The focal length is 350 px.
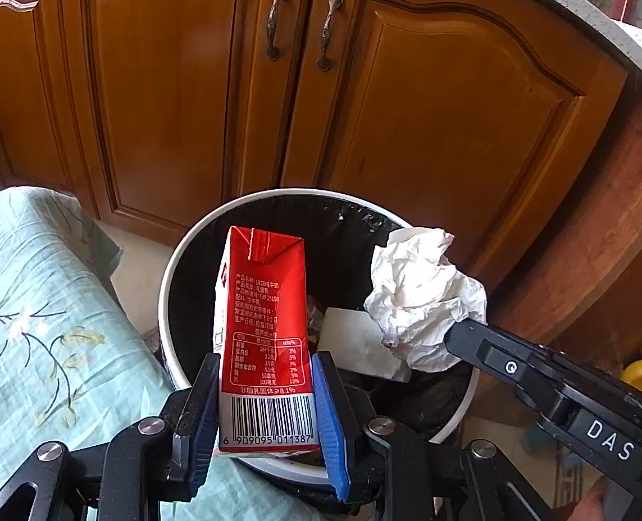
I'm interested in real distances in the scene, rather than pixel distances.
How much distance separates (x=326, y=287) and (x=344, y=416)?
0.229m

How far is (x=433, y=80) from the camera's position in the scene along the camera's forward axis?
1.323ft

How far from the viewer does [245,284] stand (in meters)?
0.122

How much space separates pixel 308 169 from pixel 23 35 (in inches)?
26.70

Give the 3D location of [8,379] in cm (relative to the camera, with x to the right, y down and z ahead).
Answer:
(-18.2, 7.1, 13.3)

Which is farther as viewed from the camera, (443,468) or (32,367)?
(32,367)

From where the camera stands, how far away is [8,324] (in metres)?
0.154

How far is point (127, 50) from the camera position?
0.432m

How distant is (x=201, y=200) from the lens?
25.19 inches

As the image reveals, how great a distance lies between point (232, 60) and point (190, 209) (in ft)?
1.084

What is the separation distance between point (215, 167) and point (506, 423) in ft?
2.832

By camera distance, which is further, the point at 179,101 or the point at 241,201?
the point at 179,101

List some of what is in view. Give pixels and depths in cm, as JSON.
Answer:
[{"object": "wooden cabinet doors", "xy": [168, 91], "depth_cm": 48.3}, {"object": "trash bin", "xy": [191, 254], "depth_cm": 20.5}, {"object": "red milk carton", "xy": [264, 310], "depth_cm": 12.0}]

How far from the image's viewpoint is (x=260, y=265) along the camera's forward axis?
12.9 cm

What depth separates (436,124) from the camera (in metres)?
0.447

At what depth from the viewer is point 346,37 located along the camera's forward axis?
1.268 ft

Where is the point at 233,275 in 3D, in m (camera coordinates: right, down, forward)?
(-0.031, 0.005, 0.122)

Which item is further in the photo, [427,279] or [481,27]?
[481,27]
